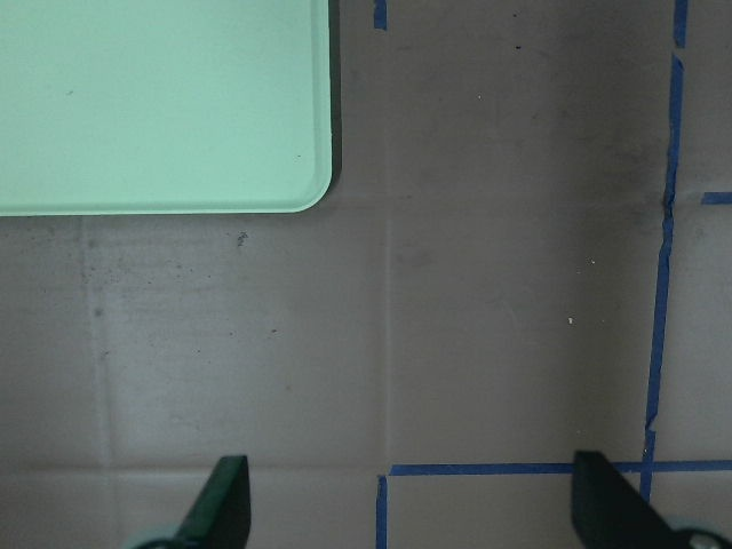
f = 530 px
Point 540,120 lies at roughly 423 mm from the camera.
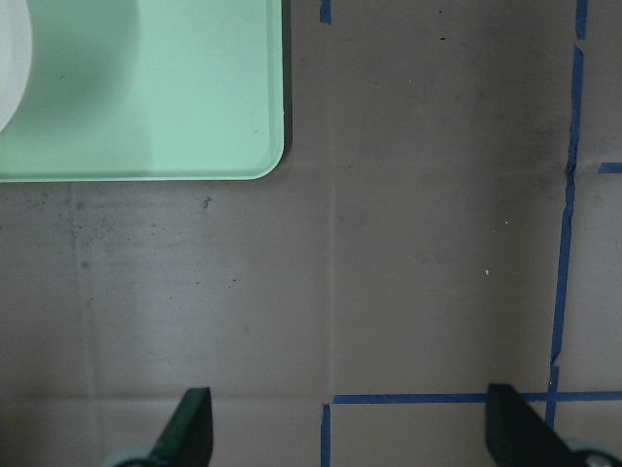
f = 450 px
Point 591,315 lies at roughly 455 mm from the camera.
